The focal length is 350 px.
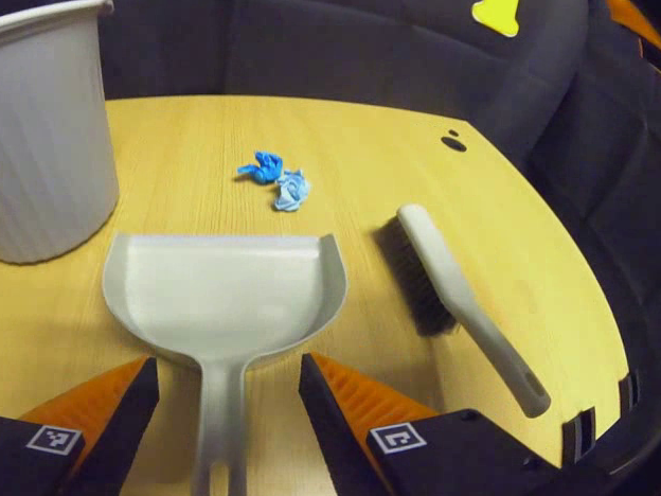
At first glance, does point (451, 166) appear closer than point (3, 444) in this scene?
No

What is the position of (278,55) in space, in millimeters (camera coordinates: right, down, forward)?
(-67, -396, 523)

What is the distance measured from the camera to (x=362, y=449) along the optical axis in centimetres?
8.3

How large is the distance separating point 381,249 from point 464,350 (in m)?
0.148

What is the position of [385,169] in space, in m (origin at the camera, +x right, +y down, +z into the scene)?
(0.086, -0.129, 0.488)

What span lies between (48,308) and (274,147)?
14.72 inches

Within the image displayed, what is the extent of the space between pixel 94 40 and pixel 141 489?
393 millimetres

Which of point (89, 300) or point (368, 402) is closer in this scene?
point (368, 402)

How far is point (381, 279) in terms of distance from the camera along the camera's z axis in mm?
336

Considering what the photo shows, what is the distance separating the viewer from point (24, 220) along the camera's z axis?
0.646 feet

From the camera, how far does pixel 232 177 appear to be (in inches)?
15.41

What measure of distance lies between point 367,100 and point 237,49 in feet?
0.927

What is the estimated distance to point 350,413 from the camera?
10.6cm

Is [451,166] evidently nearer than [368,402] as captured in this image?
No

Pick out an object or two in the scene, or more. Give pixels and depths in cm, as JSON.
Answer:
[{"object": "small broom", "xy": [446, 290], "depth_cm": 27.1}, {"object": "grey garbage bin", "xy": [12, 142], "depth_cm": 14.6}]

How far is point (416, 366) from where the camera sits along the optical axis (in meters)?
0.276

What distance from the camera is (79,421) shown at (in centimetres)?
7.3

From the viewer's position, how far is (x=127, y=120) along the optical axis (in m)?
0.447
